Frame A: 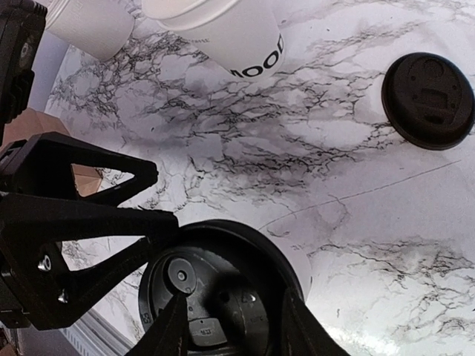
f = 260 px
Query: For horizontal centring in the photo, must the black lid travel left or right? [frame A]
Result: left
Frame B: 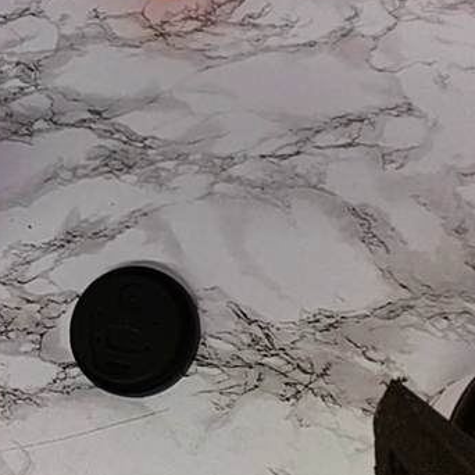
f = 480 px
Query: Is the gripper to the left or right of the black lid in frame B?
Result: right
